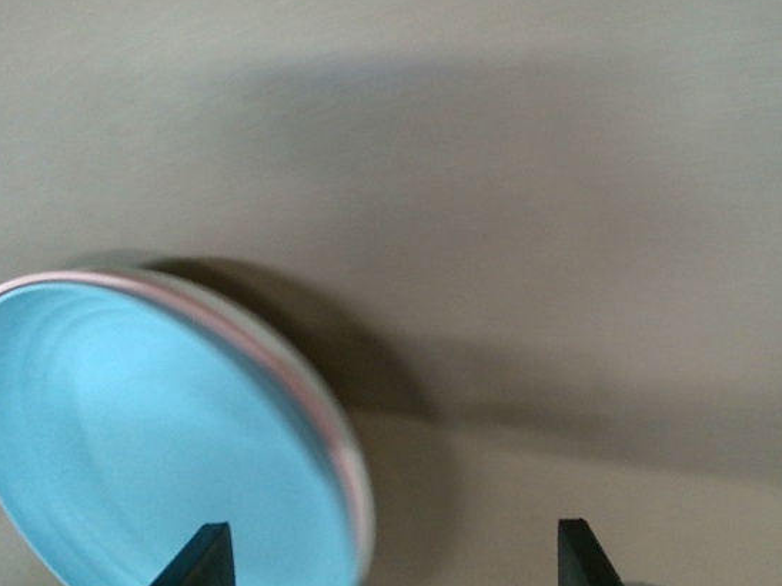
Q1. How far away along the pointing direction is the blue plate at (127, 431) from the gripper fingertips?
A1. about 0.103 metres

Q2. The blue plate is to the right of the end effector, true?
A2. nope

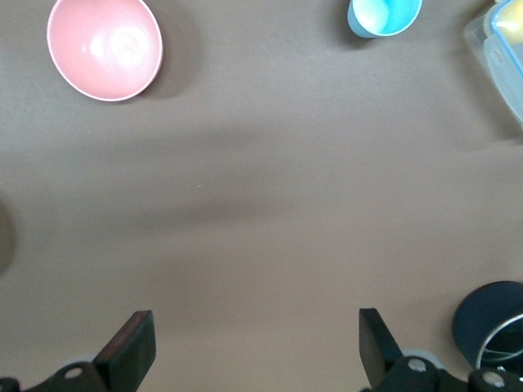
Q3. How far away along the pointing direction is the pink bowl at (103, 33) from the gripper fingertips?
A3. about 0.317 metres

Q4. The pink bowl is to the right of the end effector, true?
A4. nope

